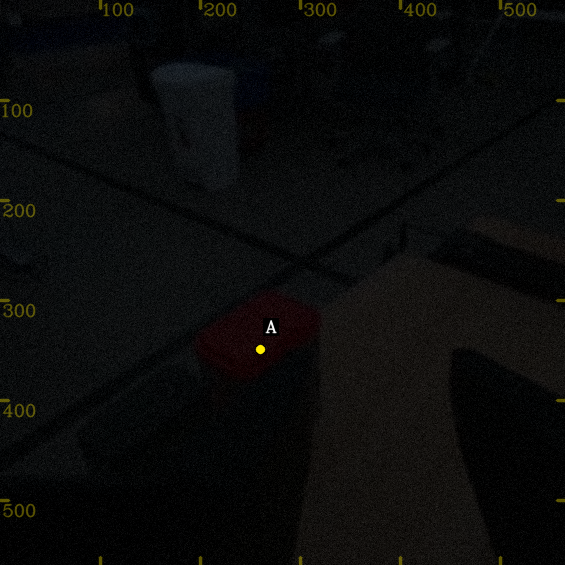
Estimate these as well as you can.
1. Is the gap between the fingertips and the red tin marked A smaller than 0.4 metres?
Yes.
